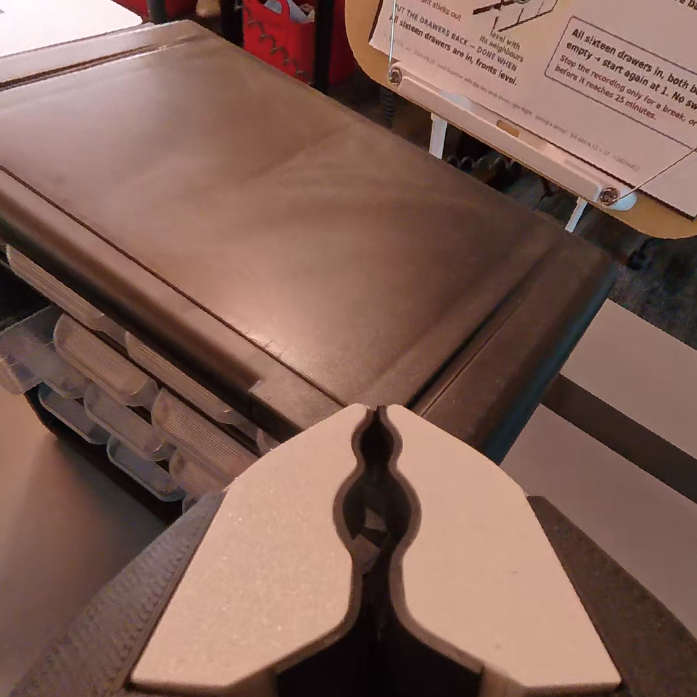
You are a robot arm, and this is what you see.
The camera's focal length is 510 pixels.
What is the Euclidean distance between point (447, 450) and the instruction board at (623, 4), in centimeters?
Best guess: 37.3 centimeters.

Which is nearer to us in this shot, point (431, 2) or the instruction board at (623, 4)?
Should be the instruction board at (623, 4).

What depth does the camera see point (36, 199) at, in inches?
About 7.5 inches from the camera.

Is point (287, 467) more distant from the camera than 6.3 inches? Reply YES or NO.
NO

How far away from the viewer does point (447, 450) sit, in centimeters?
10.5 centimeters, roughly.

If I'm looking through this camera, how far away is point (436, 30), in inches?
The depth is 17.0 inches.

